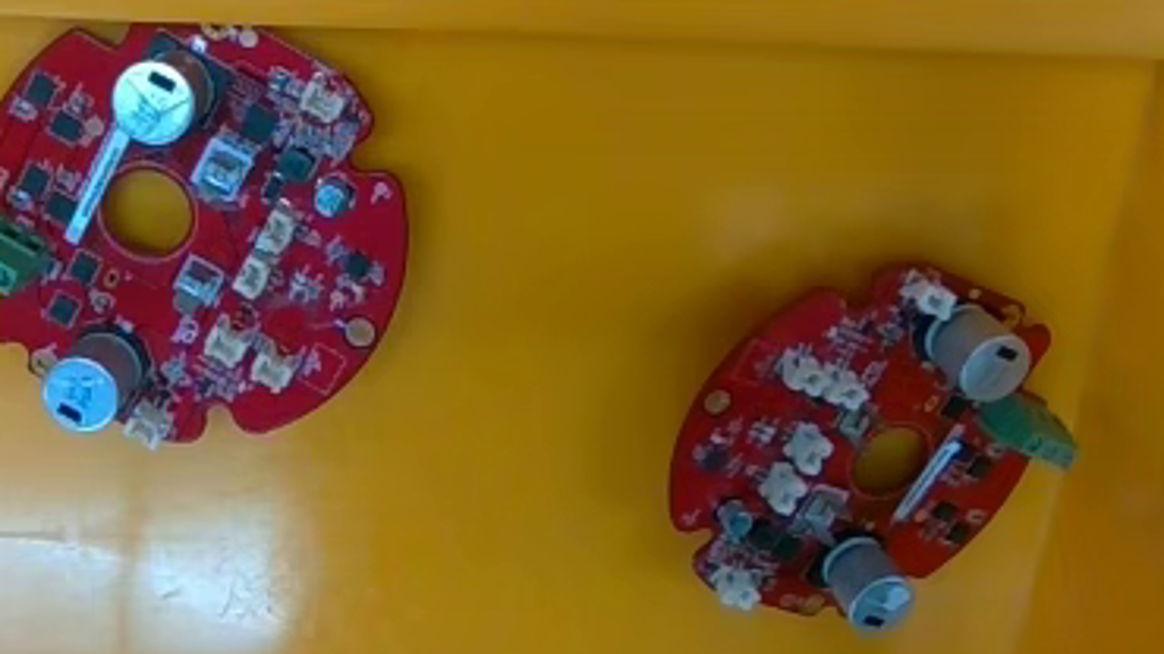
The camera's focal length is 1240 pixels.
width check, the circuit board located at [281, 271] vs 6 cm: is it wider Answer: yep
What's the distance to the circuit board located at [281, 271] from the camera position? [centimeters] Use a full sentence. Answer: From the viewpoint of this photo, the circuit board located at [281, 271] is 25.4 cm away.
